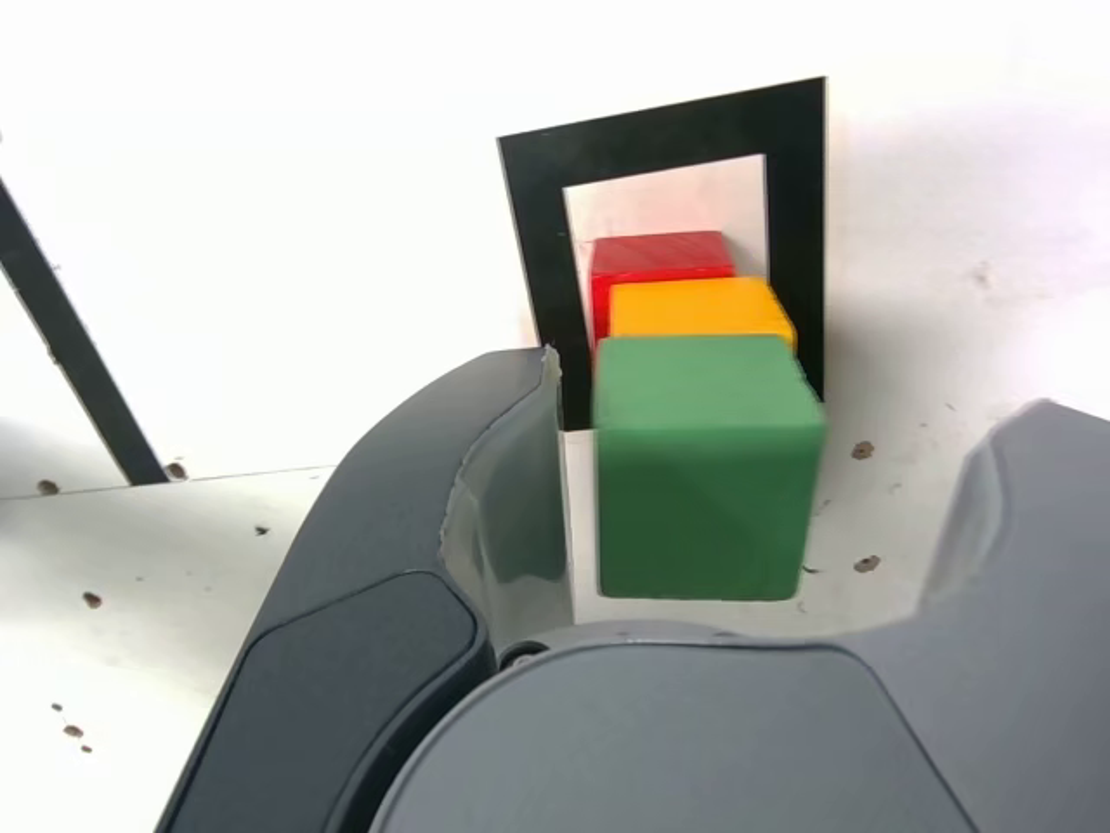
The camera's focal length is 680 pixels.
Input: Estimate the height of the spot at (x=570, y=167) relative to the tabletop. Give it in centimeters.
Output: 0.0
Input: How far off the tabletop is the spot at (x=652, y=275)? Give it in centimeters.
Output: 3.9
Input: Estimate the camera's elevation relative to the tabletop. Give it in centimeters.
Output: 22.2
